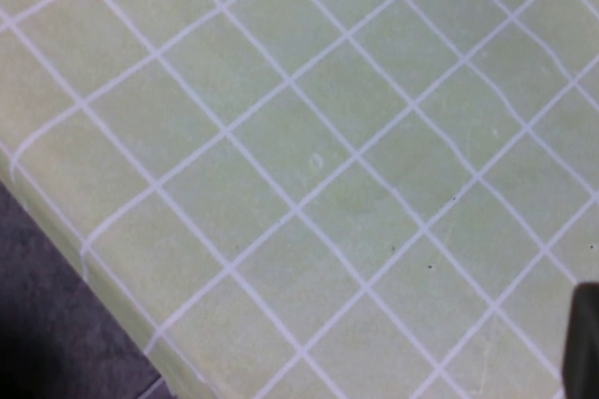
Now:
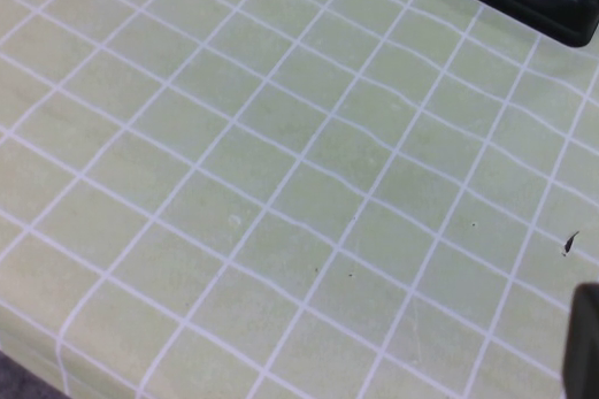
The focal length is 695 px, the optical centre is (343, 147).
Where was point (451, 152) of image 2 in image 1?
[593, 148]
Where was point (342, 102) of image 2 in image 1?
[482, 47]
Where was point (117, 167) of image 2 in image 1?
[200, 56]
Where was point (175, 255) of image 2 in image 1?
[238, 185]
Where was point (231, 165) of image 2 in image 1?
[331, 91]
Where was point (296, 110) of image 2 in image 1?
[424, 43]
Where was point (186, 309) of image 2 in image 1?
[235, 254]
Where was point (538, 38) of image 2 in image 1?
out of view
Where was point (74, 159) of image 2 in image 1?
[153, 31]
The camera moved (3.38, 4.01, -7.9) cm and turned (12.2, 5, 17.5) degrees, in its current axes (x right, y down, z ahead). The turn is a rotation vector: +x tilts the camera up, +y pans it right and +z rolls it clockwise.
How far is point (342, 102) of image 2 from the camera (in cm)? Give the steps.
In image 1: (482, 47)
Lens distortion: small
Corrected for the turn = (482, 47) rotated by (-12.2, -5, -17.5) degrees = (406, 167)
Parallax in y = 167 - 102 = 65 px
Pixels from centre = 167 - 147 = 20 px
Depth = (focal length · move down - pixels from centre · move ahead) / parallax = (695 · 4.01 - 20 · (-7.9)) / 65 = (2786.95 - (-158)) / 65 = 2944.95 / 65 = 45.3 cm
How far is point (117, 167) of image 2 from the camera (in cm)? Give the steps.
In image 1: (200, 56)
Lens distortion: small
Corrected for the turn = (200, 56) rotated by (-12.2, -5, -17.5) degrees = (137, 260)
Parallax in y = 260 - 167 = 93 px
Pixels from centre = 260 - 147 = 113 px
Depth = (focal length · move down - pixels from centre · move ahead) / parallax = (695 · 4.01 - 113 · (-7.9)) / 93 = (2786.95 - (-892.7)) / 93 = 3679.65 / 93 = 39.6 cm
